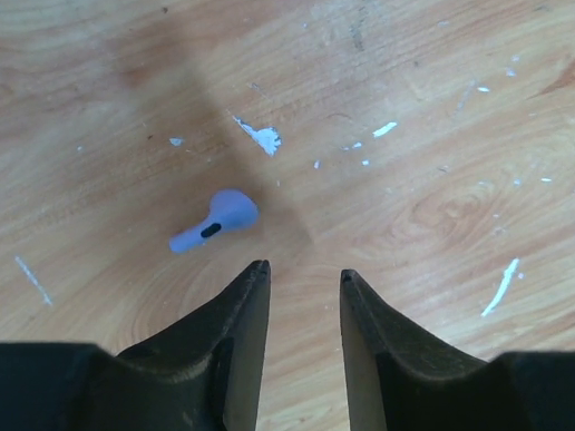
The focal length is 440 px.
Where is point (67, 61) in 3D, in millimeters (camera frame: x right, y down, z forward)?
(-61, -42, 122)

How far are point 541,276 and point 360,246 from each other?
10.0cm

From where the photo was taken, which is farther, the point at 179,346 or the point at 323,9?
the point at 323,9

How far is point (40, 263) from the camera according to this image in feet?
0.490

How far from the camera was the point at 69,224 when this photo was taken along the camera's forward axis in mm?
145

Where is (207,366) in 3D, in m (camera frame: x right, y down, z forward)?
(-0.012, 0.022, 0.065)

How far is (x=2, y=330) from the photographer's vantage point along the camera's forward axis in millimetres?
159

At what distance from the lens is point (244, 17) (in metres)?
0.125

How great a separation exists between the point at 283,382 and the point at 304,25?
0.504 feet

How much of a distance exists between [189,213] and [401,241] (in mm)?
85

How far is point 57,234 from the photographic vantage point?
14.5 cm

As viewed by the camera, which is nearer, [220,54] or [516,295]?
[220,54]

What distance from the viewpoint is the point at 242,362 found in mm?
94

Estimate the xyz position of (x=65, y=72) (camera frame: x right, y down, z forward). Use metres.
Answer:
(-0.062, -0.040, 0.123)

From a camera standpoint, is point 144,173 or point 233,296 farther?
point 144,173

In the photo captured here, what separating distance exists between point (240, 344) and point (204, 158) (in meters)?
0.072

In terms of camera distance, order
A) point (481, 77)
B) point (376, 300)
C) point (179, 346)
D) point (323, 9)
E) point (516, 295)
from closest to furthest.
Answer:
point (179, 346), point (376, 300), point (323, 9), point (481, 77), point (516, 295)

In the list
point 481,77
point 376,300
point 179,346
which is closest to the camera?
point 179,346

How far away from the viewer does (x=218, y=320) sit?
0.093 metres

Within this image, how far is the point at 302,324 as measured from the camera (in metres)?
0.187

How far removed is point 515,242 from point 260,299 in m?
0.127

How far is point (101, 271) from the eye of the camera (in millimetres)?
155
